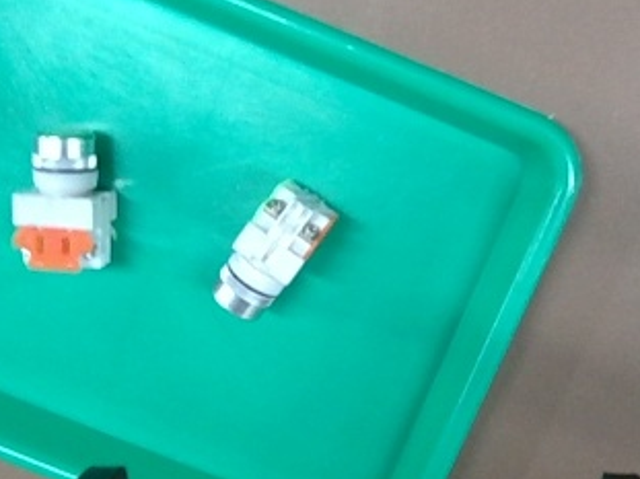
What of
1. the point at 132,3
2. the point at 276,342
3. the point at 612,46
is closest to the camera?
the point at 612,46

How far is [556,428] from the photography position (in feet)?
1.30

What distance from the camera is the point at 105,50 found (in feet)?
1.26

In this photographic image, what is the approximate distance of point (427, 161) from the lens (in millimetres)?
376

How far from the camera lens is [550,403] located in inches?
15.46

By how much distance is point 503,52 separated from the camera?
0.36 m

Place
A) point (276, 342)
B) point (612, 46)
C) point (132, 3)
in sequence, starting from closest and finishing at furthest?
point (612, 46) < point (132, 3) < point (276, 342)

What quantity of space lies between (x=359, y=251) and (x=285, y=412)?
9.2 cm

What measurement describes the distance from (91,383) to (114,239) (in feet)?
0.26

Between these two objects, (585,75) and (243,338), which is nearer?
(585,75)

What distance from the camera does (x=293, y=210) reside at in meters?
0.35

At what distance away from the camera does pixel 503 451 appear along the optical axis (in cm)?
40.1

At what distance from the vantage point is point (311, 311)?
1.309 ft

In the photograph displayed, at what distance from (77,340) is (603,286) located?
0.865 ft

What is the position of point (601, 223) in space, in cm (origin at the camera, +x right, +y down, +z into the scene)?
(13.5, -0.8, 37.0)

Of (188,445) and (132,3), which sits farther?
(188,445)

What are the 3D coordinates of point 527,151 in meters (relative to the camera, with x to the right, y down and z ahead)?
(0.096, -0.041, 0.358)

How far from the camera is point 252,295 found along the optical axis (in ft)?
1.20

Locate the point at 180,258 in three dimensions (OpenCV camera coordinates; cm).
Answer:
(-6.7, 0.9, 40.2)

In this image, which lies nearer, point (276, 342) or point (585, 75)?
point (585, 75)

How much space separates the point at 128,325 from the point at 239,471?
9.4 cm

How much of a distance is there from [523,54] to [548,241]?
3.43 inches

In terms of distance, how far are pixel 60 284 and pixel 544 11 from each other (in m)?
0.27
